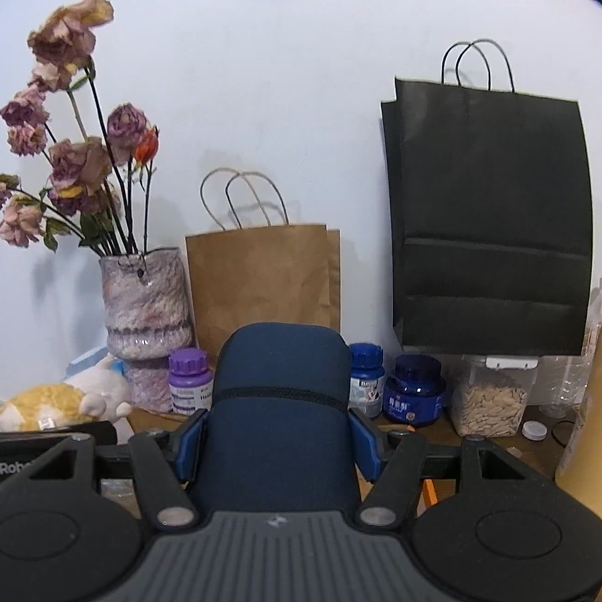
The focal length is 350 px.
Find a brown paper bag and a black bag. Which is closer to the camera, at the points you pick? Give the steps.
Brown paper bag: pixel (268, 272), depth ≈ 42.4 cm
Black bag: pixel (489, 184), depth ≈ 30.1 cm
Comparison: 30.1 < 42.4
Answer: black bag
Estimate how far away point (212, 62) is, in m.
0.415
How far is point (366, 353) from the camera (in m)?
0.443
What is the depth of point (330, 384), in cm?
13.5
